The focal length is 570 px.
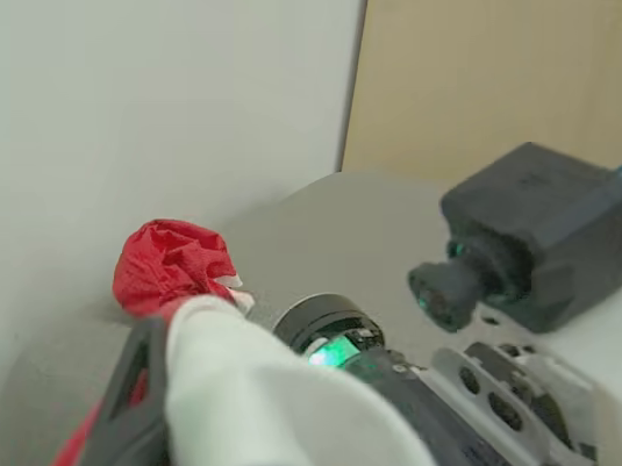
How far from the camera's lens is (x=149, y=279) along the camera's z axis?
0.634 metres

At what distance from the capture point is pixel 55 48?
726mm

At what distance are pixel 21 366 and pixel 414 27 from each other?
1.315 metres

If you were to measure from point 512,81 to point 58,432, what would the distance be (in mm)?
1340

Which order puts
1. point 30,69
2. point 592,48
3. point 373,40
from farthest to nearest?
point 373,40
point 592,48
point 30,69

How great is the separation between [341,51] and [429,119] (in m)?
0.298

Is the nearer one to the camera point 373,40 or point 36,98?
point 36,98

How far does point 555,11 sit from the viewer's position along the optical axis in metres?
1.462

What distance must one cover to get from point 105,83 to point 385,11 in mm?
967

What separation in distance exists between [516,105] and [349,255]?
789 mm

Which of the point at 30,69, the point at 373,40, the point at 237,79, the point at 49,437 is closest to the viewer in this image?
the point at 49,437

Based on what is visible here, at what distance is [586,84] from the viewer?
1475mm

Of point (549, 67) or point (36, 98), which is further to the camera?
point (549, 67)

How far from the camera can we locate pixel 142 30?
887 millimetres

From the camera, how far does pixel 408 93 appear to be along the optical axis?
5.321ft

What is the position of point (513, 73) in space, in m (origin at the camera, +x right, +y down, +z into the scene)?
(0.457, -0.368, 1.523)

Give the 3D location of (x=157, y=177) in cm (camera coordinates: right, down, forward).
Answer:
(-27.1, -10.3, 100.5)

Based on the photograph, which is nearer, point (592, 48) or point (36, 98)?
point (36, 98)

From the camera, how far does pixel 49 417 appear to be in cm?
56.3

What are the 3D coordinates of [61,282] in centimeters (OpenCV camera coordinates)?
(-38.0, 7.4, 81.9)

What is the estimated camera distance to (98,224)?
2.882ft

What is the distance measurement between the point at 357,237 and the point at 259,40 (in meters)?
0.502

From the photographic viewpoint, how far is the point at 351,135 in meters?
1.733
